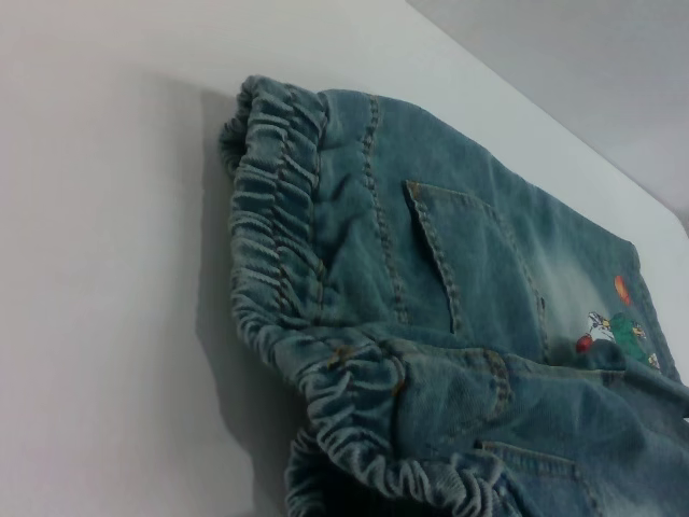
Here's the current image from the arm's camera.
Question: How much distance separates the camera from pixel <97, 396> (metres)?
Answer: Approx. 0.178 metres

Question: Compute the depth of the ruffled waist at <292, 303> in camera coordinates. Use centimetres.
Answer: Approx. 21.9 centimetres

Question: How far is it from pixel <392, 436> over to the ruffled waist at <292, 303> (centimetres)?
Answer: Approx. 5.4 centimetres

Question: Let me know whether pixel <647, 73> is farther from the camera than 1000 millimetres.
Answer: No

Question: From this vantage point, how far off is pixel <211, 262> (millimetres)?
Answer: Approx. 226 millimetres

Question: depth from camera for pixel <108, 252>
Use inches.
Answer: Approx. 7.8 inches

